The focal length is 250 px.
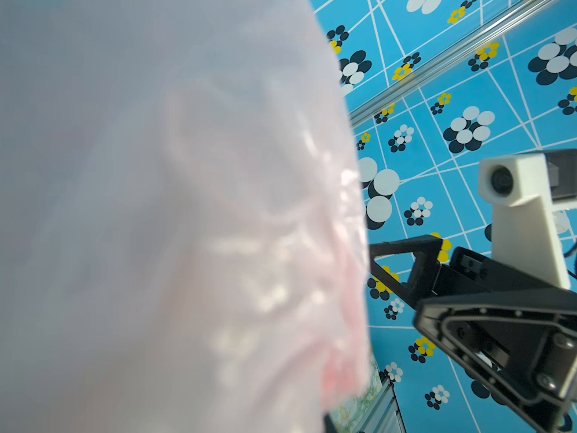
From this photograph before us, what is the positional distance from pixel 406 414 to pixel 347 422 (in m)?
0.291

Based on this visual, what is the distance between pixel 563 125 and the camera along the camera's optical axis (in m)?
0.533

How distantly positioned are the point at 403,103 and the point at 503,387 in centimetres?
75.2

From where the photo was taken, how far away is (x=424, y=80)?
2.266ft

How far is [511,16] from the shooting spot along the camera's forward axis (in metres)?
0.569

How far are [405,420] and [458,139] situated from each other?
73.0cm

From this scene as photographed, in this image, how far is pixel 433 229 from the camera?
682 mm

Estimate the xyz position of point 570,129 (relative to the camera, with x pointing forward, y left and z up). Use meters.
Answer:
(0.527, -0.612, 0.176)

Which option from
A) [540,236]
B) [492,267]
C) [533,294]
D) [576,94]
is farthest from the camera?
[576,94]

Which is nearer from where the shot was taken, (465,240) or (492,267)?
(492,267)

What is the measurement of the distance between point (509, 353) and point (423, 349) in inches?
25.63

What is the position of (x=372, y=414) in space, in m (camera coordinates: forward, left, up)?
(0.611, -0.196, -0.434)

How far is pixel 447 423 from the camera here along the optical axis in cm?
65.7

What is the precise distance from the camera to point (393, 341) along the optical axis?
2.415 ft

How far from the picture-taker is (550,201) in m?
0.159

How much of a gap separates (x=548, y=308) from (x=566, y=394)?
47 millimetres

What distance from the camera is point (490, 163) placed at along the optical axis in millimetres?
177

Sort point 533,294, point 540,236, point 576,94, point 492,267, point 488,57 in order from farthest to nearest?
1. point 488,57
2. point 576,94
3. point 492,267
4. point 540,236
5. point 533,294

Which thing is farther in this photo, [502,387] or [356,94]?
[356,94]

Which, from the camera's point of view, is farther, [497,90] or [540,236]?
[497,90]

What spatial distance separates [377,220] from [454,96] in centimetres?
37.6

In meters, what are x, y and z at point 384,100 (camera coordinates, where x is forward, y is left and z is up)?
(0.748, -0.298, 0.337)

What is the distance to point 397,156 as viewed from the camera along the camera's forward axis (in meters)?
0.741
